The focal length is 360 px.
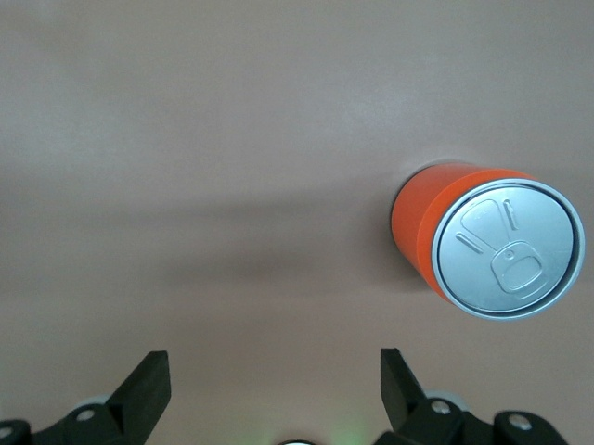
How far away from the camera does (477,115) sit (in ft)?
1.835

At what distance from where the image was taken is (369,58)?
552 mm

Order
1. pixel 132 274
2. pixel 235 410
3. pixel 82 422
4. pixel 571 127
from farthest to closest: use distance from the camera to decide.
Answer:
1. pixel 235 410
2. pixel 132 274
3. pixel 571 127
4. pixel 82 422

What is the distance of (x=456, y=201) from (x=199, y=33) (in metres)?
0.461

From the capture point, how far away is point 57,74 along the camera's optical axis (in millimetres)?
587

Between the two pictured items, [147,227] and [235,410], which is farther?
[235,410]

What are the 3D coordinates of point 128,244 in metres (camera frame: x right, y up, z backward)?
(-0.307, -0.037, -0.642)

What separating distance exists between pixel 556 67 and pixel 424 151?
0.226 metres

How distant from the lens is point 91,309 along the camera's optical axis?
0.675 meters

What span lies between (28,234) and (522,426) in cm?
78.6

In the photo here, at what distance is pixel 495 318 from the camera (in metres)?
0.415

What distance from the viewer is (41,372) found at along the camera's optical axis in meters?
0.713

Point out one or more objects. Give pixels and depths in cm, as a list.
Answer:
- grey pull-tab lid (510, 248): 39.6 cm

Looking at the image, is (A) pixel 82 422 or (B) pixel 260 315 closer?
(A) pixel 82 422

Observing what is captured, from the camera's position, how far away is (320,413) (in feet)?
2.263

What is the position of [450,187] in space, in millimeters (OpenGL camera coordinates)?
(178, 43, -421)

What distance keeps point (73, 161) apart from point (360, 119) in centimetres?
49.4

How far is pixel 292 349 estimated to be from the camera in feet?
2.181
